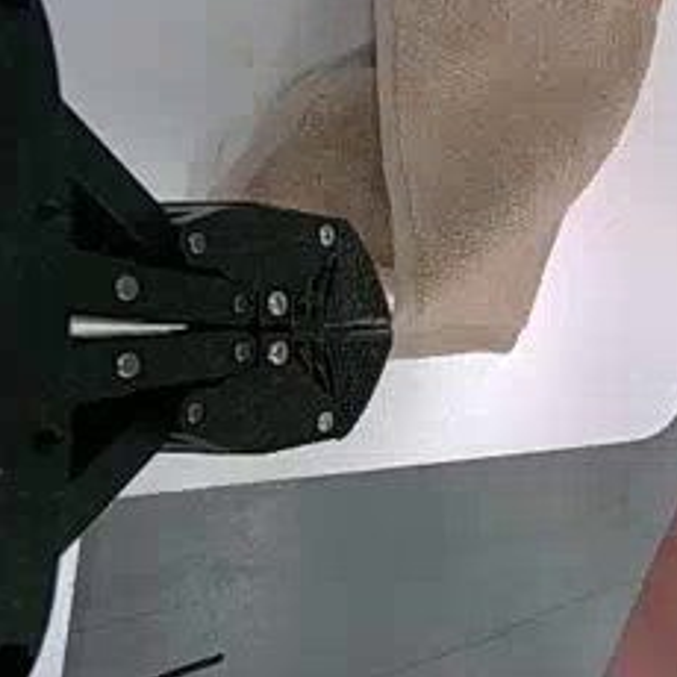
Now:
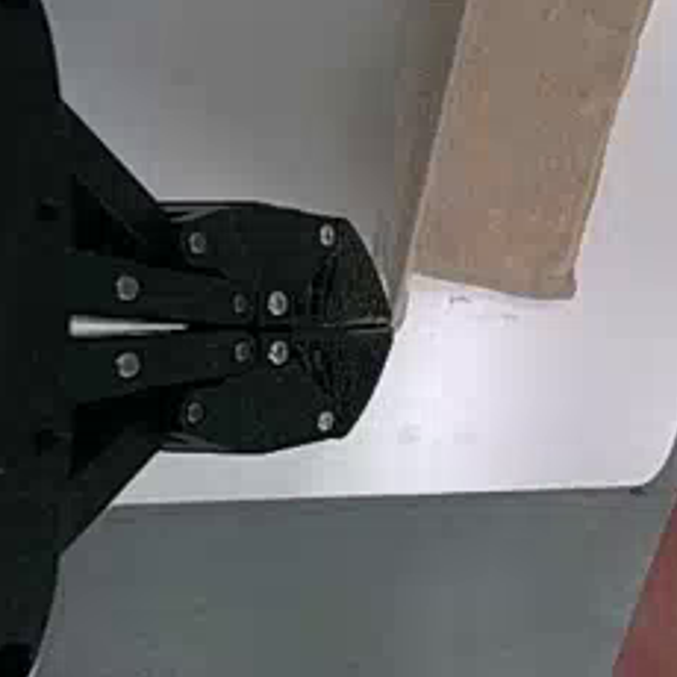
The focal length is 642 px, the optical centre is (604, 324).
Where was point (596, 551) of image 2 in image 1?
[634, 458]
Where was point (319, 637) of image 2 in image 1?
[354, 535]
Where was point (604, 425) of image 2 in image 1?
[596, 375]
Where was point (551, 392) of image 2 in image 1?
[521, 342]
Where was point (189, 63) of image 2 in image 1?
out of view
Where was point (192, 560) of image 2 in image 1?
hidden
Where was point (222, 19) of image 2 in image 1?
out of view
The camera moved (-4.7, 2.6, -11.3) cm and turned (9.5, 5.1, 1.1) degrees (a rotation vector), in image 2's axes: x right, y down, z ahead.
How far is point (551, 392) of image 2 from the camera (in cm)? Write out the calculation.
Same point in image 1: (521, 342)
Lens distortion: small
With the camera's turn undone = (521, 342) rotated by (-9.5, -5.1, -1.1) degrees = (461, 453)
Shift in x = 461 − 551 = -90 px
Pixels from centre = 461 − 604 = -143 px
Depth = (focal length × move right − pixels from centre × move ahead) / shift = (642 × (-4.7) − (-143) × (-11.3)) / (-90) = (-3017.4 − 1615.9) / (-90) = -4633.3 / (-90) = 51.5 cm
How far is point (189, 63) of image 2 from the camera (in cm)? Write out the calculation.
Same point in image 1: out of view, so can't triangulate
Estimated depth ≈ 28.9 cm
